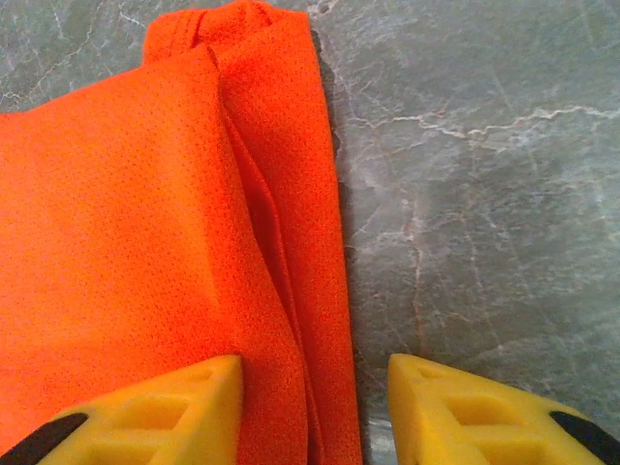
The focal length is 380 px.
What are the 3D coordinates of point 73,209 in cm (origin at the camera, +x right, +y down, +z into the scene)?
(-6.1, -0.5, 9.5)

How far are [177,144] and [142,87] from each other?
0.019 m

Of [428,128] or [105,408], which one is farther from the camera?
[428,128]

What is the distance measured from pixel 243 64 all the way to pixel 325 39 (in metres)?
0.022

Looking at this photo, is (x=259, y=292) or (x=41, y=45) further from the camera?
(x=41, y=45)

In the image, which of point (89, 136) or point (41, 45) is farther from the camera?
point (41, 45)

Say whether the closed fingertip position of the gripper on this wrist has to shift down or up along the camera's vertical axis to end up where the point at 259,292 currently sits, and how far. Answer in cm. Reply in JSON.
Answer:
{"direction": "up", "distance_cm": 2.1}

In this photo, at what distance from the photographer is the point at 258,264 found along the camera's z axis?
87 millimetres

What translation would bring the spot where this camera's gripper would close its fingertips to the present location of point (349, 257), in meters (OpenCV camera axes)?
(0.009, -0.028, 0.005)

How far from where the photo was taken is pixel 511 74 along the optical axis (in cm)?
8.1

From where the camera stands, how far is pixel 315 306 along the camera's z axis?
3.70 inches

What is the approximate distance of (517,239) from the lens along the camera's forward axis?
8.2 centimetres

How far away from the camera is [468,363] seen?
8.8 cm

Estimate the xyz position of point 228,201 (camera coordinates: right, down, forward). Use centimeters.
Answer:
(-1.9, -0.6, 8.4)

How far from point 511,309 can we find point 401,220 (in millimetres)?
31

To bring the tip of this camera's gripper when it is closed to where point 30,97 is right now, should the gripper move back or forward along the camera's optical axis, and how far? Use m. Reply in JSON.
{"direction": "forward", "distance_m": 0.052}

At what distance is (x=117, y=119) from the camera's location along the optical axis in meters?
0.090

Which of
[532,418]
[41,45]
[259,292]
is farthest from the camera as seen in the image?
[41,45]

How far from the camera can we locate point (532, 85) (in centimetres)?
7.9

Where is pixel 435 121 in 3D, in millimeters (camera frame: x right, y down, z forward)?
(28, -25, 88)

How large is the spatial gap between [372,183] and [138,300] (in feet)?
0.217

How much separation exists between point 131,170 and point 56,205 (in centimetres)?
2.6

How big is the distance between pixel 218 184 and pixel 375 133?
40 mm

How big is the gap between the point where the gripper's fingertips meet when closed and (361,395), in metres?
0.016

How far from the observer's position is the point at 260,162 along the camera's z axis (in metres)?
0.095

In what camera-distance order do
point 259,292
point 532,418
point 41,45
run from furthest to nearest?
point 41,45 → point 259,292 → point 532,418

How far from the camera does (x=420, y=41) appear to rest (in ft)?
0.287
